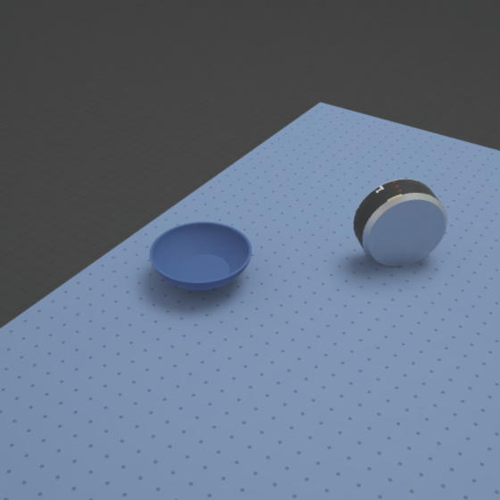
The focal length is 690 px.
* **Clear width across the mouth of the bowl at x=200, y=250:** 9.2cm
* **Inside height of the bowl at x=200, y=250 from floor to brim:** 2.4cm
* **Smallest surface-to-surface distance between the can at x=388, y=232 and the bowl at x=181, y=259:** 10.2cm
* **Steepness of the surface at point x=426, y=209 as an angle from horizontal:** 90 deg
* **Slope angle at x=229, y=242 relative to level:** 50 deg
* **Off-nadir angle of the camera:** 53 deg
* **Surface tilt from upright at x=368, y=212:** 31 deg
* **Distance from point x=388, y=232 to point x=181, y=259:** 20.2cm
